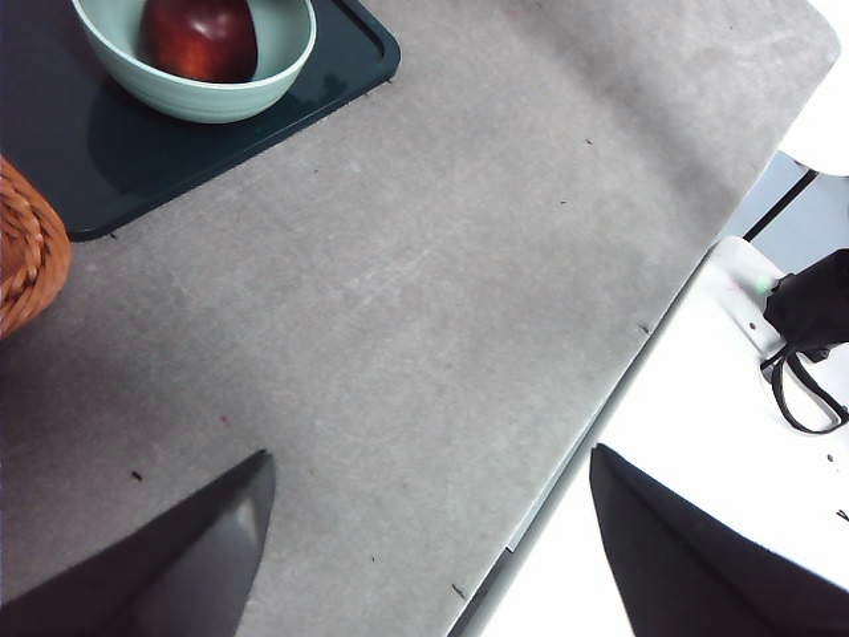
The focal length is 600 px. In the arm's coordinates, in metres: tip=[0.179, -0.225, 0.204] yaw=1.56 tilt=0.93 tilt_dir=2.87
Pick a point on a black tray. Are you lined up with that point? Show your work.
Black tray: pixel (104, 158)
Going straight down, the gripper lands at: (306, 581)
Offset right in the picture ~ -0.129 m
Offset up in the picture ~ 0.198 m
Picture right, in the arm's axes = (cos(yaw), sin(yaw)) = (cos(1.56), sin(1.56)) = (0.011, 1.000)
Picture up, in the arm's axes = (-sin(yaw), cos(yaw)) = (-1.000, 0.011)
Move = offset right * picture right + offset up * picture up = -0.129 * (0.011, 1.000) + 0.198 * (-1.000, 0.011) = (-0.199, -0.127) m
Target = tip + move = (0.179, -0.225) + (-0.199, -0.127) = (-0.020, -0.352) m
Distance to move = sqrt((-0.199)**2 + (-0.127)**2) = 0.236 m
Lined up (within 0.02 m)? 0.236 >= 0.02, so no
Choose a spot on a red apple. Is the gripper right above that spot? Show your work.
Red apple: pixel (202, 40)
Going straight down, the gripper lands at: (306, 581)
Offset right in the picture ~ -0.090 m
Offset up in the picture ~ 0.245 m
Picture right, in the arm's axes = (cos(yaw), sin(yaw)) = (cos(1.56), sin(1.56)) = (0.011, 1.000)
Picture up, in the arm's axes = (-sin(yaw), cos(yaw)) = (-1.000, 0.011)
Move = offset right * picture right + offset up * picture up = -0.090 * (0.011, 1.000) + 0.245 * (-1.000, 0.011) = (-0.246, -0.087) m
Target = tip + move = (0.179, -0.225) + (-0.246, -0.087) = (-0.067, -0.312) m
Distance to move = sqrt((-0.246)**2 + (-0.087)**2) = 0.261 m
Lined up (within 0.02 m)? 0.261 >= 0.02, so no
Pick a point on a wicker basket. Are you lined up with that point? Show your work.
Wicker basket: pixel (33, 239)
Going straight down, the gripper lands at: (306, 581)
Offset right in the picture ~ -0.125 m
Offset up in the picture ~ 0.107 m
Picture right, in the arm's axes = (cos(yaw), sin(yaw)) = (cos(1.56), sin(1.56)) = (0.011, 1.000)
Picture up, in the arm's axes = (-sin(yaw), cos(yaw)) = (-1.000, 0.011)
Move = offset right * picture right + offset up * picture up = -0.125 * (0.011, 1.000) + 0.107 * (-1.000, 0.011) = (-0.108, -0.124) m
Target = tip + move = (0.179, -0.225) + (-0.108, -0.124) = (0.071, -0.349) m
Distance to move = sqrt((-0.108)**2 + (-0.124)**2) = 0.164 m
Lined up (within 0.02 m)? 0.164 >= 0.02, so no
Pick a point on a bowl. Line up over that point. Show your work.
Bowl: pixel (284, 23)
Going straight down, the gripper lands at: (306, 581)
Offset right in the picture ~ -0.052 m
Offset up in the picture ~ 0.295 m
Picture right, in the arm's axes = (cos(yaw), sin(yaw)) = (cos(1.56), sin(1.56)) = (0.011, 1.000)
Picture up, in the arm's axes = (-sin(yaw), cos(yaw)) = (-1.000, 0.011)
Move = offset right * picture right + offset up * picture up = -0.052 * (0.011, 1.000) + 0.295 * (-1.000, 0.011) = (-0.296, -0.049) m
Target = tip + move = (0.179, -0.225) + (-0.296, -0.049) = (-0.117, -0.274) m
Distance to move = sqrt((-0.296)**2 + (-0.049)**2) = 0.300 m
Already lined up (within 0.02 m)? 0.300 >= 0.02, so no
